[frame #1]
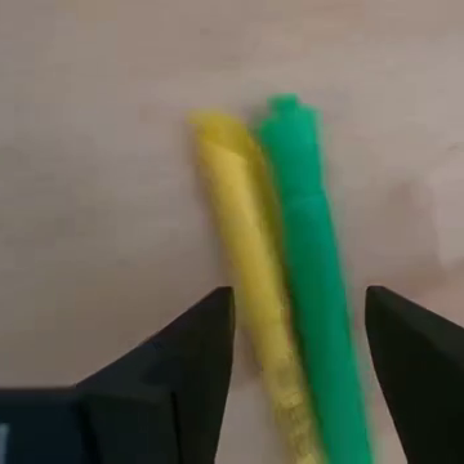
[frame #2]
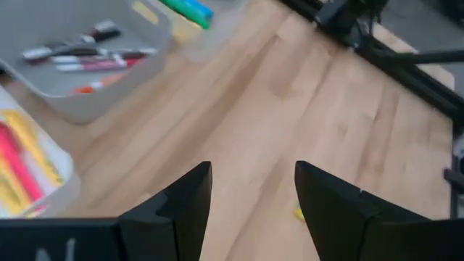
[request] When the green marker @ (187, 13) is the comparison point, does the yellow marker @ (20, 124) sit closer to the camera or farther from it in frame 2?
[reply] closer
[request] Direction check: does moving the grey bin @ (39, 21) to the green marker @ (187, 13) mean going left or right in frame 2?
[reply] right
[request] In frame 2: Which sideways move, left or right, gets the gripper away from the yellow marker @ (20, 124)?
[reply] right
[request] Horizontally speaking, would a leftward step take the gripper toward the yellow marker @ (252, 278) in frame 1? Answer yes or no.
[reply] yes
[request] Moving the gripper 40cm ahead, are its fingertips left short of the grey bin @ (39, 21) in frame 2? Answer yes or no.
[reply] no
